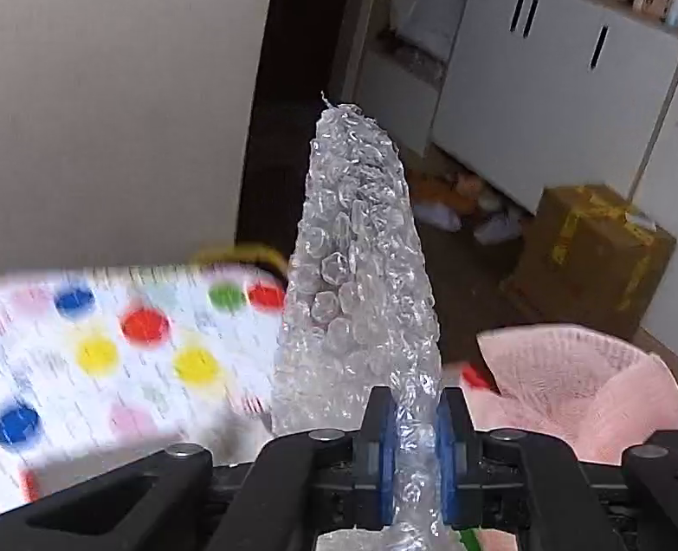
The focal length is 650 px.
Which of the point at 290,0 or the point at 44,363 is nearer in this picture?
the point at 44,363

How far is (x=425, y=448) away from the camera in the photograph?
4.90 inches

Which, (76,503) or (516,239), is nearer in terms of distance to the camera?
(76,503)

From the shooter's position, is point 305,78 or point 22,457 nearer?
point 22,457

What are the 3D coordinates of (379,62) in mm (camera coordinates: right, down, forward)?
(171, -954, 2809)

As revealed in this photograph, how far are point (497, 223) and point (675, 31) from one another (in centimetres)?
98.2

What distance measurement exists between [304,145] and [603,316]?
146.8 cm

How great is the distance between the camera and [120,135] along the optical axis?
1.18 meters

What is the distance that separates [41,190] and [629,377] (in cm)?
117.2

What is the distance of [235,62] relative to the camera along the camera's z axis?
121.6 cm

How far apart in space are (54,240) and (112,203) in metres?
0.14

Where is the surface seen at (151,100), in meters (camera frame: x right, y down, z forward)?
(-0.363, -0.326, 1.171)

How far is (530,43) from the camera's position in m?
2.04

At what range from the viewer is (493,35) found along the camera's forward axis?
2.17 metres

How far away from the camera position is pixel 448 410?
123mm

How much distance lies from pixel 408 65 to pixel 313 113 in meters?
0.52

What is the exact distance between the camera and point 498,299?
198.0cm

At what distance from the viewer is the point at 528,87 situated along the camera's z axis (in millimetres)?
2074

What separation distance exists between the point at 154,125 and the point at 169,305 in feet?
2.46

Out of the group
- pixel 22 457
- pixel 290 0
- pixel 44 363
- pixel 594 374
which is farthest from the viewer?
pixel 290 0

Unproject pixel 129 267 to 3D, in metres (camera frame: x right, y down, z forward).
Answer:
(-0.453, -0.015, 1.352)

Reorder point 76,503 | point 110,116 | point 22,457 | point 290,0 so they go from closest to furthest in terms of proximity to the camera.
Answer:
point 76,503
point 22,457
point 110,116
point 290,0

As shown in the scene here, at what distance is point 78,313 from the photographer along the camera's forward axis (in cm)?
52.1
